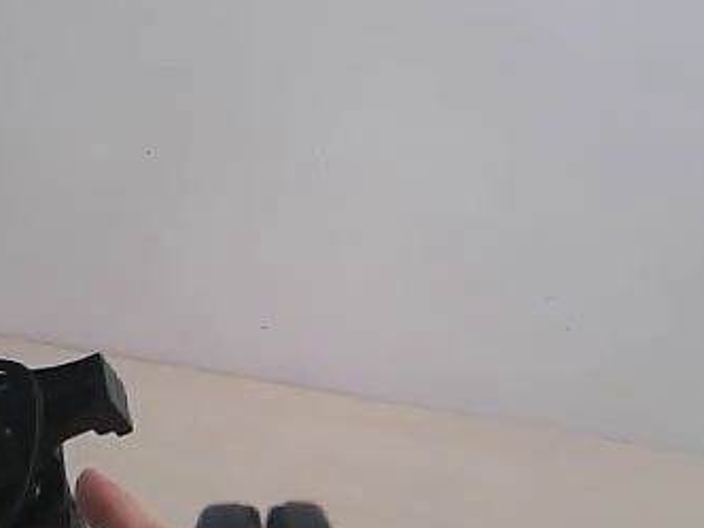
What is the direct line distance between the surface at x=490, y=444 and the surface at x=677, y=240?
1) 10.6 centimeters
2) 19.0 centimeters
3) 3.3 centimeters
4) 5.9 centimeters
2
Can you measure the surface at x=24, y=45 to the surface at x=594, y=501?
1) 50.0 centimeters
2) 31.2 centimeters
1
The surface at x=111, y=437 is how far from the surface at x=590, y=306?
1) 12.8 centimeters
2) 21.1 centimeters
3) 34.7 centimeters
3
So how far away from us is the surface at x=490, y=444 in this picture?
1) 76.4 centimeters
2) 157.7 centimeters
1
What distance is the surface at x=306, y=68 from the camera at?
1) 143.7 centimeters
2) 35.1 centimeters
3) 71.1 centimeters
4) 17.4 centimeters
3
